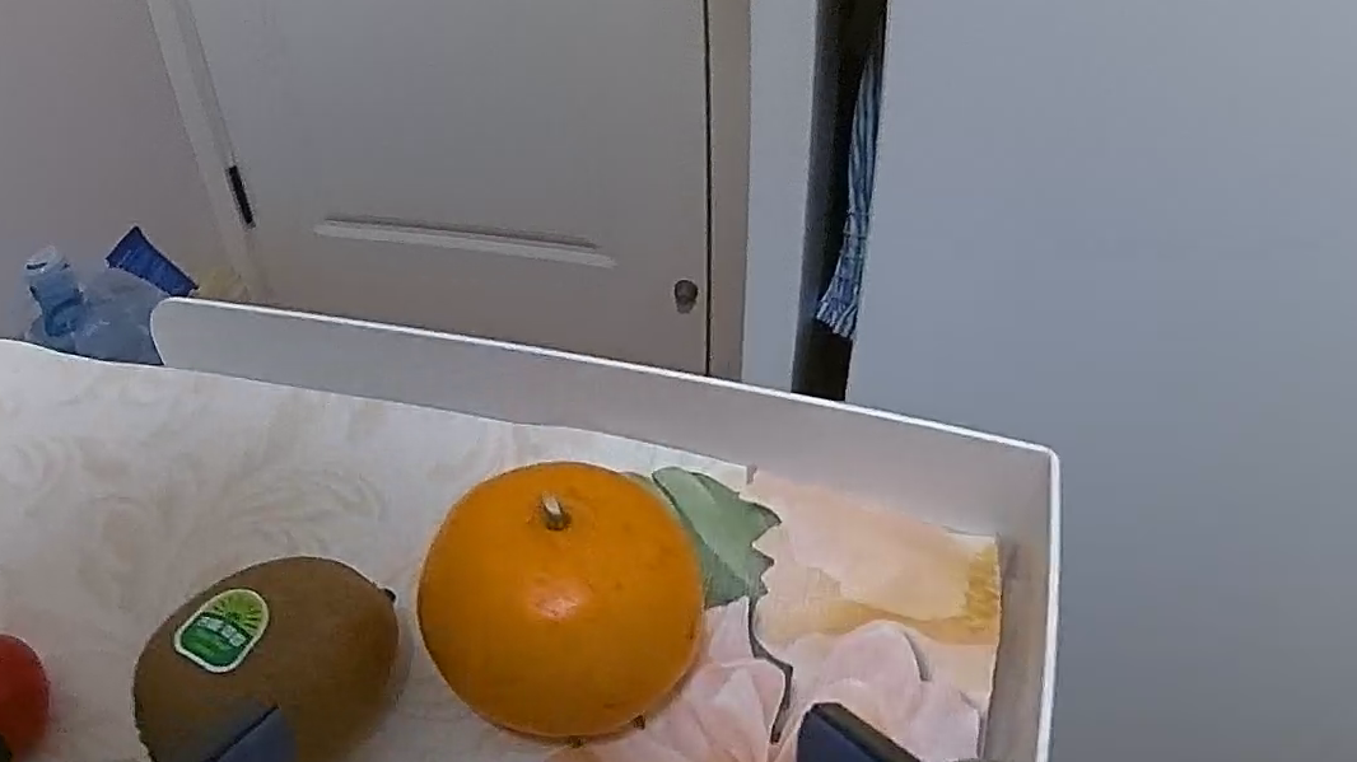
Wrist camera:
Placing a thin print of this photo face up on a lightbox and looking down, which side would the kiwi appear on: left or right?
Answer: left
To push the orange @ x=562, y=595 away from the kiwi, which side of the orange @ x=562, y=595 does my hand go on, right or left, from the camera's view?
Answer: left
